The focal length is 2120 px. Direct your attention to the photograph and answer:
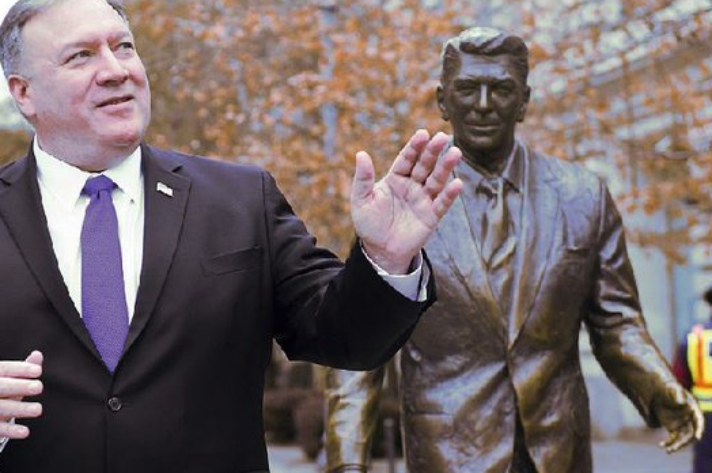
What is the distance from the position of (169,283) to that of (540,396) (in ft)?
8.37

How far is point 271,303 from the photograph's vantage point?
14.7 ft

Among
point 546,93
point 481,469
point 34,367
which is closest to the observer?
point 34,367

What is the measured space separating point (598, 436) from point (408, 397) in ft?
74.1

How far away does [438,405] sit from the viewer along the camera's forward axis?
6704 millimetres

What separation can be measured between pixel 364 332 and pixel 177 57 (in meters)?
27.7

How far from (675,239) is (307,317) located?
1958cm

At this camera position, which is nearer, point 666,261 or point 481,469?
point 481,469

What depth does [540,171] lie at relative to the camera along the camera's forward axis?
700 cm

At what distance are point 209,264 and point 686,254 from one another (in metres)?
22.7

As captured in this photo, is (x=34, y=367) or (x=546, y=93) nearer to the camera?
(x=34, y=367)

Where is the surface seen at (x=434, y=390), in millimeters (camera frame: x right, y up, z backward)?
(247, -489, -6731)

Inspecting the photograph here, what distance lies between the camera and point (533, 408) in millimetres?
6630

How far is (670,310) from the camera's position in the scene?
2824cm

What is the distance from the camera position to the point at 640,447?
27.6m

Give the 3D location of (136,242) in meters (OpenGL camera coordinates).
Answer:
(-0.46, -0.01, -4.43)

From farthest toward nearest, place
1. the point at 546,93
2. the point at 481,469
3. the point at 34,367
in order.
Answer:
the point at 546,93, the point at 481,469, the point at 34,367

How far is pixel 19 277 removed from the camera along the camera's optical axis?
4334 mm

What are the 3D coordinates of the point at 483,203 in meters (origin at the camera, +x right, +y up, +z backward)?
(0.41, 0.11, -6.92)

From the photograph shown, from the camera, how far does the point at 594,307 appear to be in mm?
6877

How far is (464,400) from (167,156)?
2.28 m

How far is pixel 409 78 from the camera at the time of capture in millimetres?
24612

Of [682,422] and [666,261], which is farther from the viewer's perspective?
[666,261]
